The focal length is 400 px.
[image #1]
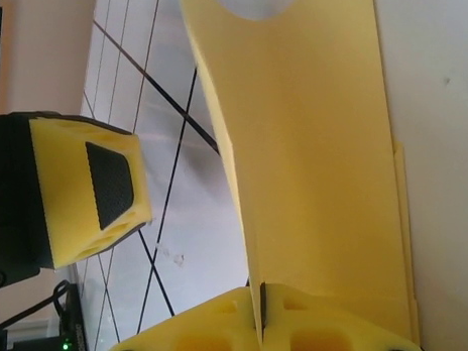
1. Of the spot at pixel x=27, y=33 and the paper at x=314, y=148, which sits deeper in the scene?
The spot at pixel x=27, y=33
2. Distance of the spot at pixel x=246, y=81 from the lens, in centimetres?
14.4 centimeters
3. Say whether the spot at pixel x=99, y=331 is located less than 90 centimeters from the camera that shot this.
Yep
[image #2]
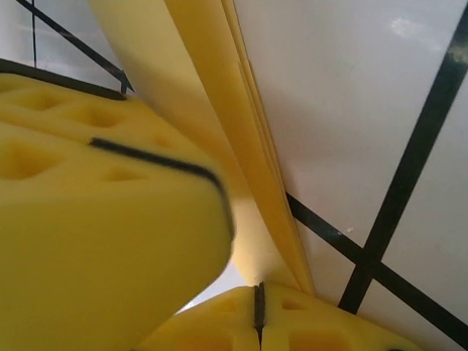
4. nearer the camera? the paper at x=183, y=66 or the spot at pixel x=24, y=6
The paper at x=183, y=66
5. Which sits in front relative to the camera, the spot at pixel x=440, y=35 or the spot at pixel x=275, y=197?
The spot at pixel x=440, y=35
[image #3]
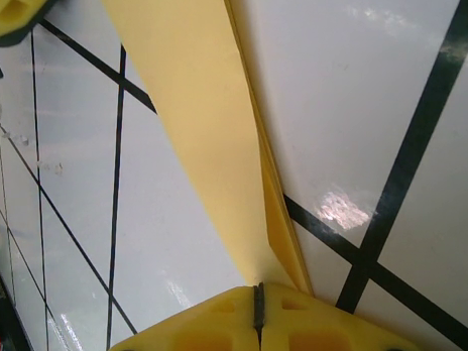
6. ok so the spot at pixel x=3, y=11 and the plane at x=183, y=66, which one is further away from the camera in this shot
The spot at pixel x=3, y=11
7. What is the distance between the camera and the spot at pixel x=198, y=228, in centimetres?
11.6 centimeters
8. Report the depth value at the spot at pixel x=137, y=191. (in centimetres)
14.2 centimeters
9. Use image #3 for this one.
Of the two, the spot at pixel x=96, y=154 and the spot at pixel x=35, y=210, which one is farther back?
The spot at pixel x=35, y=210
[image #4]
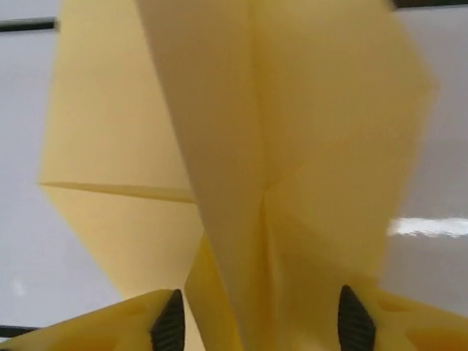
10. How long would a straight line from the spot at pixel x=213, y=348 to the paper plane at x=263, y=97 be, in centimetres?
7.4 centimeters
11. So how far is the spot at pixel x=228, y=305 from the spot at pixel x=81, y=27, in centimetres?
9.8 centimeters
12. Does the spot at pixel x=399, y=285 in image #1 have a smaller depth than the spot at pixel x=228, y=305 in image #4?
Yep
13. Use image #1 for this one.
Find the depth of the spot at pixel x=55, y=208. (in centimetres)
15.2 centimeters
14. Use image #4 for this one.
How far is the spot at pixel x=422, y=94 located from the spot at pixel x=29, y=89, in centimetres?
12.4 centimeters
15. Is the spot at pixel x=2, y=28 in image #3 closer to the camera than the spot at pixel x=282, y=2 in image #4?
Nope
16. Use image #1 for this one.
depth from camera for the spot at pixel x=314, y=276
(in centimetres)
11.7 centimeters
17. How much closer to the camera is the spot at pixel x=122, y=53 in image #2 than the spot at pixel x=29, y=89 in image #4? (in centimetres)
3.3 centimeters
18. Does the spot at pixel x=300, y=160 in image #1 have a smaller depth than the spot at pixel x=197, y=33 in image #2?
Nope
